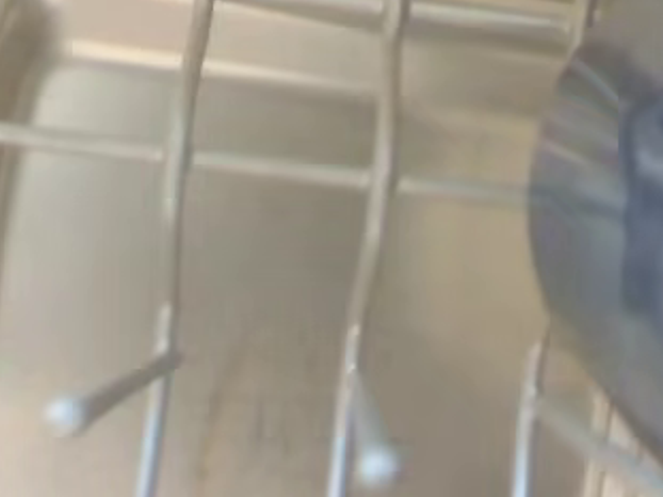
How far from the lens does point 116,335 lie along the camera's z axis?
49.4cm

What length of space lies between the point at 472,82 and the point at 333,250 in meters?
0.088

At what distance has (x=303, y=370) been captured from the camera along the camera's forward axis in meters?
0.516

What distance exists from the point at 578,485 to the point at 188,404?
6.75 inches

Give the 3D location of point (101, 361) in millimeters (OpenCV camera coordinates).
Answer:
(-88, 43, 493)

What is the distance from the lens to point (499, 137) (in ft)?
1.714

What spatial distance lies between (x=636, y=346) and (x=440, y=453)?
40.0 cm

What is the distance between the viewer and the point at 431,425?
0.535m

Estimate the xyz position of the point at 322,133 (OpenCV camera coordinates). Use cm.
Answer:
(-0.3, -4.6, 51.3)

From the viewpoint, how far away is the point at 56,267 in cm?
48.3

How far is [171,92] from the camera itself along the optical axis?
49.4cm

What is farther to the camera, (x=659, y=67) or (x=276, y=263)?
(x=276, y=263)

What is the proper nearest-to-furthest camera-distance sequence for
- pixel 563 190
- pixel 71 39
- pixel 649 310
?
pixel 649 310 → pixel 563 190 → pixel 71 39

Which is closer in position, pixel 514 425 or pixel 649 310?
pixel 649 310

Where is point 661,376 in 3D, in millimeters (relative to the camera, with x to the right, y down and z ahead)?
(35, 14, 135)

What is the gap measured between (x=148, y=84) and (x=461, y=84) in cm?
12.5

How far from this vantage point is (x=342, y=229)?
1.698 feet

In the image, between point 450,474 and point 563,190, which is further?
point 450,474

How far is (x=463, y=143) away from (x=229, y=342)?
0.410ft

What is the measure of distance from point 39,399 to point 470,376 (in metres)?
0.176

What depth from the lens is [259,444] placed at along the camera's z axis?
51.3 cm

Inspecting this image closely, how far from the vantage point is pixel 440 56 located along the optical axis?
1.682ft

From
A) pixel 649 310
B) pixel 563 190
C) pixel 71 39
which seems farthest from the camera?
pixel 71 39
